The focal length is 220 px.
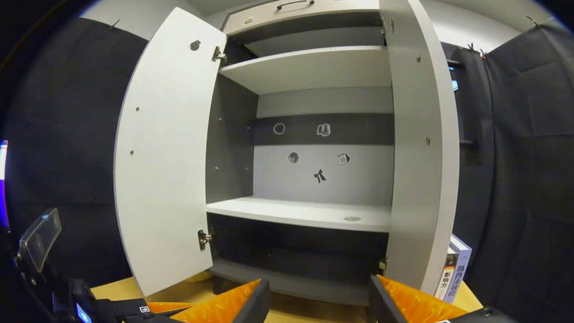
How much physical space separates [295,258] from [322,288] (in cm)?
20.5

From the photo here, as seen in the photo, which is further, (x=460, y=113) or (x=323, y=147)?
(x=460, y=113)

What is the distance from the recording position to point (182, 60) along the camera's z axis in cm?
43.3

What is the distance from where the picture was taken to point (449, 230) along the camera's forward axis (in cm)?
12.5

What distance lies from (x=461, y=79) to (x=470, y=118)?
0.854 ft

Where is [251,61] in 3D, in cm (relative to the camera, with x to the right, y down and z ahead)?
(-10.7, -32.3, 53.7)

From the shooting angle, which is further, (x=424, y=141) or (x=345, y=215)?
(x=345, y=215)

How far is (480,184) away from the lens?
0.720 meters

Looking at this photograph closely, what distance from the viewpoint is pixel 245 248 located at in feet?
2.425

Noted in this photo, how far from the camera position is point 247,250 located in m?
0.726

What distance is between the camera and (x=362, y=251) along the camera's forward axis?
65.9 centimetres

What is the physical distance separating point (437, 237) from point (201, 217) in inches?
21.70

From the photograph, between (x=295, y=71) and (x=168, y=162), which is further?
(x=295, y=71)

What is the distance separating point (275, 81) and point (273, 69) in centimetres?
9.1

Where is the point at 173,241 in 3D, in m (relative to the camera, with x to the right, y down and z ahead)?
(-0.291, 0.212, 0.441)

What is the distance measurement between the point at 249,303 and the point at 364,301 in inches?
18.37

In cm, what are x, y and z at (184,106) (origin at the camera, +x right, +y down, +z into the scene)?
(-25.6, -15.9, 47.3)

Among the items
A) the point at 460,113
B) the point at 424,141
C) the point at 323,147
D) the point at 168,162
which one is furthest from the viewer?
the point at 460,113

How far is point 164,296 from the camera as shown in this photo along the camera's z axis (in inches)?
21.57

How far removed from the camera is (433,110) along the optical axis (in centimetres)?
15.4

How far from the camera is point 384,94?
24.30 inches

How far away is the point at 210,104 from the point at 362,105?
0.467 metres

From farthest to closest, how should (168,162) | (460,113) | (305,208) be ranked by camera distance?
(460,113), (305,208), (168,162)
